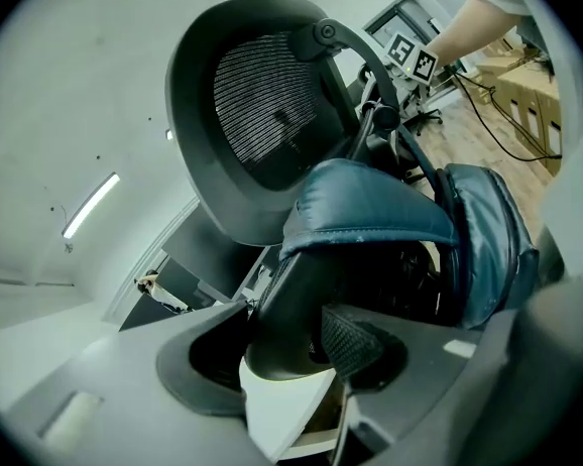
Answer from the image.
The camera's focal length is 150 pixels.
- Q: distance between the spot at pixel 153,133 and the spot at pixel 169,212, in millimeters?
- 1550 millimeters
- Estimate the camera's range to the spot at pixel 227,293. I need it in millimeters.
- 449 millimeters
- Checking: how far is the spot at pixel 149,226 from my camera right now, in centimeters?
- 233.2 centimeters
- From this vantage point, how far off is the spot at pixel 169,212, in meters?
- 2.567 meters
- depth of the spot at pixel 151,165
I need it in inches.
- 82.3 inches
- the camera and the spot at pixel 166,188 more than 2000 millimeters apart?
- Yep
